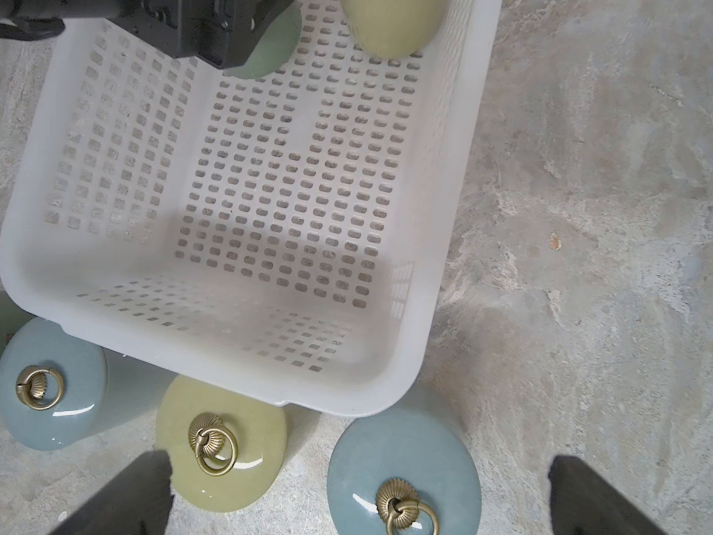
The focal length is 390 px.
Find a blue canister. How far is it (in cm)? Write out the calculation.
Pixel: (403, 480)
Edge pixels: (333, 521), (472, 460)
Size in pixels = √((472 − 333)² + (521 − 460)²) = 152 px
Actual size ≈ 7.8 cm
Depth = focal length × actual size / size in pixels = 390 × 7.8 / 152 = 20.0 cm
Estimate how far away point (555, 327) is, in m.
0.28
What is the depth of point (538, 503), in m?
0.27
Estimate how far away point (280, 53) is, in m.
0.31
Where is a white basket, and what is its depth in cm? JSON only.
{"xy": [228, 223], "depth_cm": 33.6}
